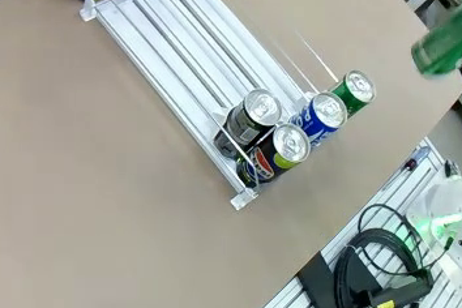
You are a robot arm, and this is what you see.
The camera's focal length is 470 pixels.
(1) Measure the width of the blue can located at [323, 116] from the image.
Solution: 62 mm
